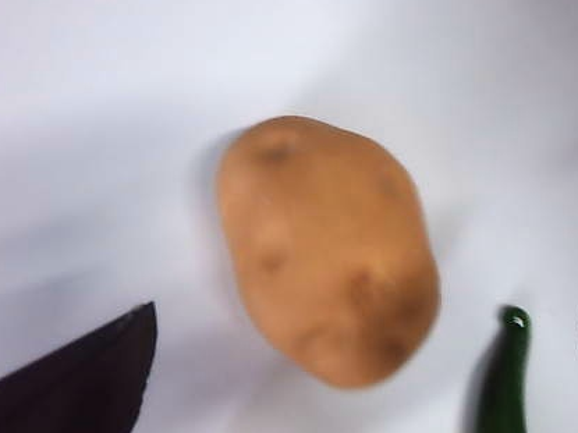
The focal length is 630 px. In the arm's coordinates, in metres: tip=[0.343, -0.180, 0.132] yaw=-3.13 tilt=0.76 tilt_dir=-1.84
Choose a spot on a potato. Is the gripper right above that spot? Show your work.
Potato: pixel (321, 210)
Going straight down, the gripper lands at: (326, 353)
Error right in the picture ≈ -0.004 m
Error up in the picture ≈ 0.040 m
Picture right, in the arm's axes = (cos(yaw), sin(yaw)) = (cos(-3.13), sin(-3.13)) = (-1.000, -0.012)
Picture up, in the arm's axes = (-sin(yaw), cos(yaw)) = (0.012, -1.000)
Move = error right · picture right + error up · picture up = -0.004 · (-1.000, -0.012) + 0.040 · (0.012, -1.000) = (0.004, -0.040) m
Goal = tip + move = (0.343, -0.180) + (0.004, -0.040) = (0.347, -0.220) m
Length of the move = √(0.004² + (-0.040)²) = 0.040 m
Lined up (within 0.02 m)? 0.040 ≥ 0.02, so no
